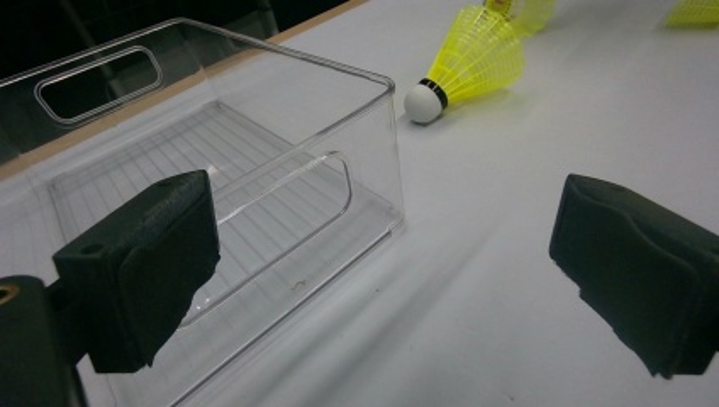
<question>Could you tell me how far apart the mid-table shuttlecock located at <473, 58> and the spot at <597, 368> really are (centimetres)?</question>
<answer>~19.9 cm</answer>
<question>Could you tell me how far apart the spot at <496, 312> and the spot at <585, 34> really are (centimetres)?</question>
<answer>~30.6 cm</answer>
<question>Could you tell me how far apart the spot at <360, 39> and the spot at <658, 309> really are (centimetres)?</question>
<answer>~41.6 cm</answer>
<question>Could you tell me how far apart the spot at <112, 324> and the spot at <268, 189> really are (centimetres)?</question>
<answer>~6.9 cm</answer>
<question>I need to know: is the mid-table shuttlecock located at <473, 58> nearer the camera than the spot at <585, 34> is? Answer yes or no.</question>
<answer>yes</answer>
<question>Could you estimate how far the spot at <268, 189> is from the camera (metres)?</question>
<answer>About 0.124 m.</answer>
